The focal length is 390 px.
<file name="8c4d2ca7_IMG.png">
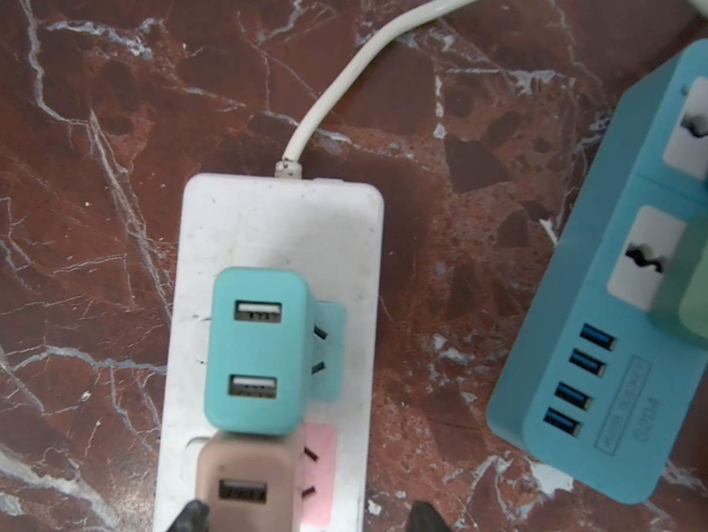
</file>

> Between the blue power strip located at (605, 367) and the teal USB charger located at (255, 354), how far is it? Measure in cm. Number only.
12.8
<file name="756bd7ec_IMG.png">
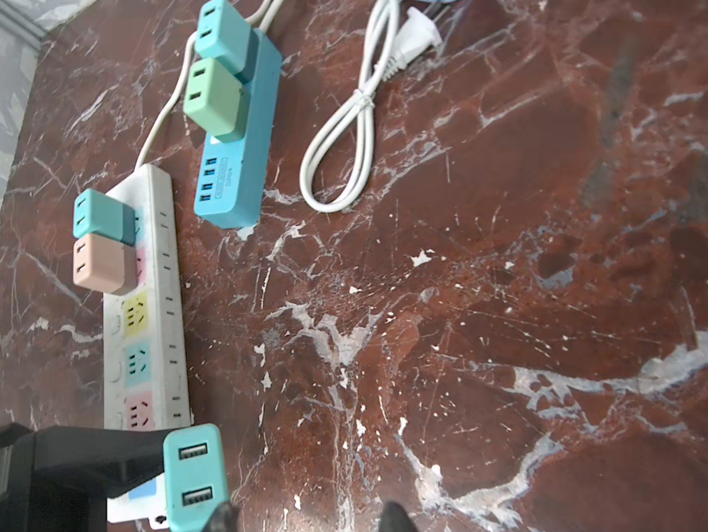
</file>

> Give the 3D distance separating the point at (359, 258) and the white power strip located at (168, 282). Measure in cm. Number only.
18.4
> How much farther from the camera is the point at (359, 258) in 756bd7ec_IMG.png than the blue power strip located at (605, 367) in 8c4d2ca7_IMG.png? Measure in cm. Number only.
13.3
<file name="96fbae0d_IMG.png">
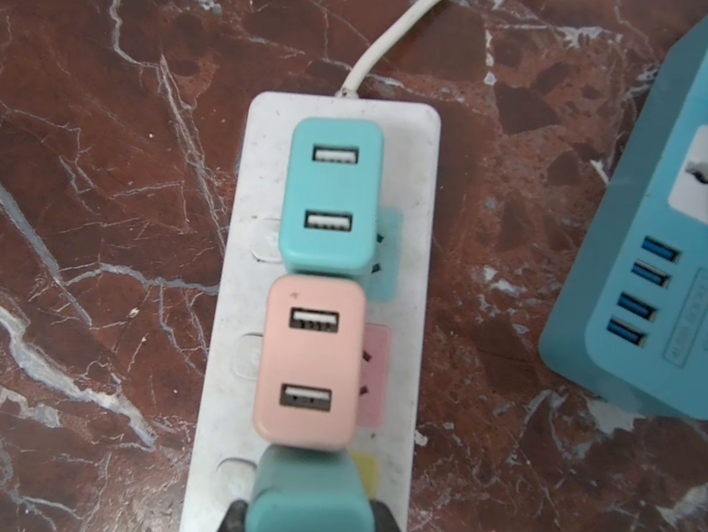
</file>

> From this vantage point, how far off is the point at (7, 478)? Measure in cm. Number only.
15.1
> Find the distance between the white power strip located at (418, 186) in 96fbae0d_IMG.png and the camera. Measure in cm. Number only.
15.8
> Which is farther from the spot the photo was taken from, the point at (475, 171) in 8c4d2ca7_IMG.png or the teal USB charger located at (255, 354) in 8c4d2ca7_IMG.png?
point at (475, 171) in 8c4d2ca7_IMG.png
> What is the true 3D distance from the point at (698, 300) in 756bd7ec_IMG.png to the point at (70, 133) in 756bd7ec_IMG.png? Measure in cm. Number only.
68.4
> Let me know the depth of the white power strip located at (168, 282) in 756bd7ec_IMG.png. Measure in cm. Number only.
34.3
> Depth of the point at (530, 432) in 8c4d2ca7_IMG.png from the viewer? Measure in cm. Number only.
14.7
